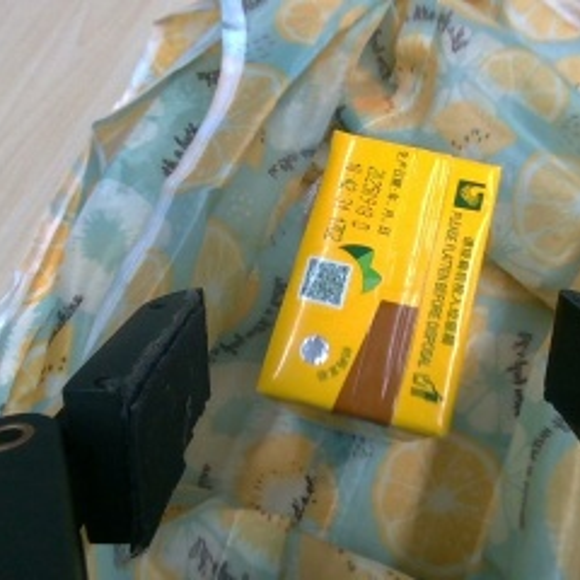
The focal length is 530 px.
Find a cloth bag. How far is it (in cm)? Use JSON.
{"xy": [494, 80], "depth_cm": 18.8}
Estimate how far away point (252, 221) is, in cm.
19.2
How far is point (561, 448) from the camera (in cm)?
14.7
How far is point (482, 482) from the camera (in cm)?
19.8
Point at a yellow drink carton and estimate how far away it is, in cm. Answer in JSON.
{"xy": [366, 344], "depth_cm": 10.8}
